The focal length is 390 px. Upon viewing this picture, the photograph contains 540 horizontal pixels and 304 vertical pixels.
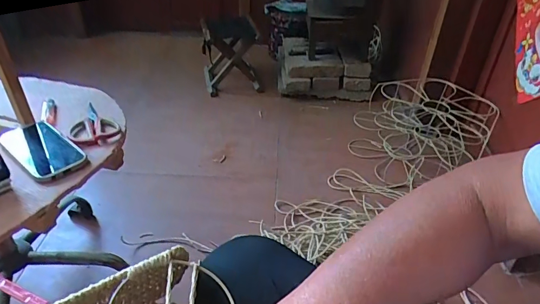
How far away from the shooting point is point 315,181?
47.83 inches

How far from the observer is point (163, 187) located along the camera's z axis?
1.16 meters

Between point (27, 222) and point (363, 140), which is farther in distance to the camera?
point (363, 140)

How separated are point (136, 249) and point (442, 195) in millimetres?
845

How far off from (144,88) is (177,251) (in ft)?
4.48

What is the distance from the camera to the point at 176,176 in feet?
3.91

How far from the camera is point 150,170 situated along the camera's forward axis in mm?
1210

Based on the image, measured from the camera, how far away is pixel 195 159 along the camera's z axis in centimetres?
124.4

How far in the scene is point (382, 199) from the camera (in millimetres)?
1127

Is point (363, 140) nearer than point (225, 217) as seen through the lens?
No

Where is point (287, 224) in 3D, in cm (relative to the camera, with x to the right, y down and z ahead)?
(4.7, 19.5, 106.0)

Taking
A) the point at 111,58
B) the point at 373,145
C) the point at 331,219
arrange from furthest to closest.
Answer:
the point at 111,58
the point at 373,145
the point at 331,219

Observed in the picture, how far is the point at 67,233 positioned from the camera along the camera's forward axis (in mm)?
995

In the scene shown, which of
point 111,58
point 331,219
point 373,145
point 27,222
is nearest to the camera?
point 27,222

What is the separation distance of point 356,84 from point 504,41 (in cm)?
49.4

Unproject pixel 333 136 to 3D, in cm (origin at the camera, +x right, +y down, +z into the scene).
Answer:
(22.5, -5.6, 139.7)

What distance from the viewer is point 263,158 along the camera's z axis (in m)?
1.28

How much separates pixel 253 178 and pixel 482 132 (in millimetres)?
739

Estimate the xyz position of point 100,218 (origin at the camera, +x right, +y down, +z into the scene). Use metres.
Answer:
(-0.445, 0.174, 1.040)

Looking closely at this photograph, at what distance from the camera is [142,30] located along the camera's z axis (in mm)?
1451

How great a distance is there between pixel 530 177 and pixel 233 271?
0.27 m

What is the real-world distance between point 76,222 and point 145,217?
0.17 metres

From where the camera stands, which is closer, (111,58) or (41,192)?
(41,192)
